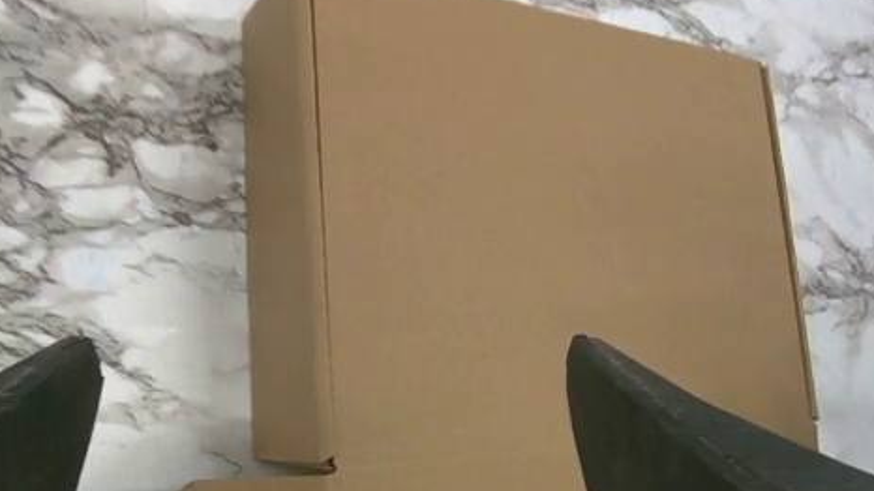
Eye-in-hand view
Question: moving the gripper 300 millimeters forward: do the fingertips end up past the paper box seen at <518, 190>? Yes or no?
Answer: Yes.

Question: Relative to the gripper, is the paper box seen at <518, 190> on the right or the left in this photo?
Answer: Right.

